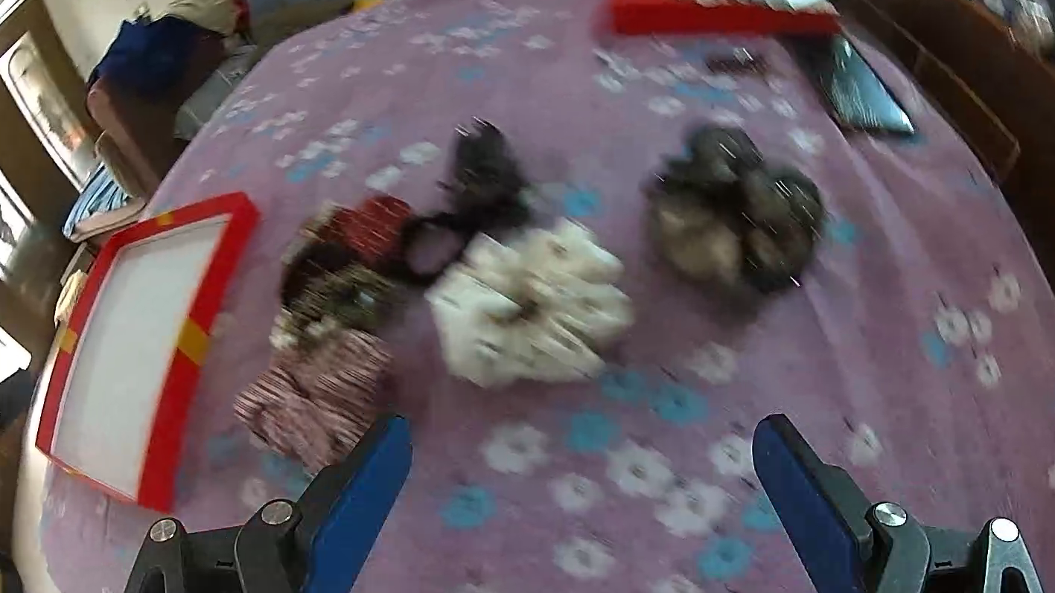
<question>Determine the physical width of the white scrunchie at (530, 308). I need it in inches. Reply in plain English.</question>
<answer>Measured across, the white scrunchie at (530, 308) comes to 3.2 inches.</answer>
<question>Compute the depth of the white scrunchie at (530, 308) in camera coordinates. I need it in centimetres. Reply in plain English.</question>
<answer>The white scrunchie at (530, 308) has a depth from the camera of 20.0 centimetres.</answer>
